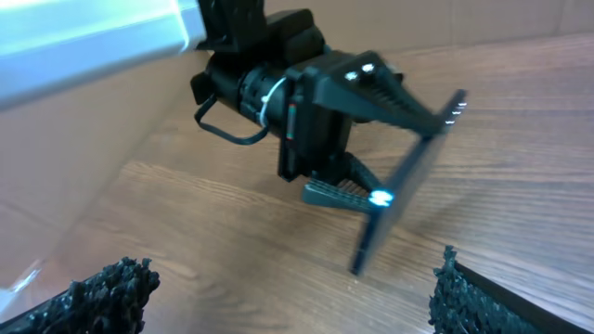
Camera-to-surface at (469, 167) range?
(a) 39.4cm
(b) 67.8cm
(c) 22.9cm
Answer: a
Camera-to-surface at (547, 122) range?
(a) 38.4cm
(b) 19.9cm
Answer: a
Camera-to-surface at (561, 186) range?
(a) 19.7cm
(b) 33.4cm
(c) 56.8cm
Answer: b
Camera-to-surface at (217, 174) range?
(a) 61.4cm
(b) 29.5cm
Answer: a
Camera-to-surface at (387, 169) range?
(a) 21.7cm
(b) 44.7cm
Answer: b
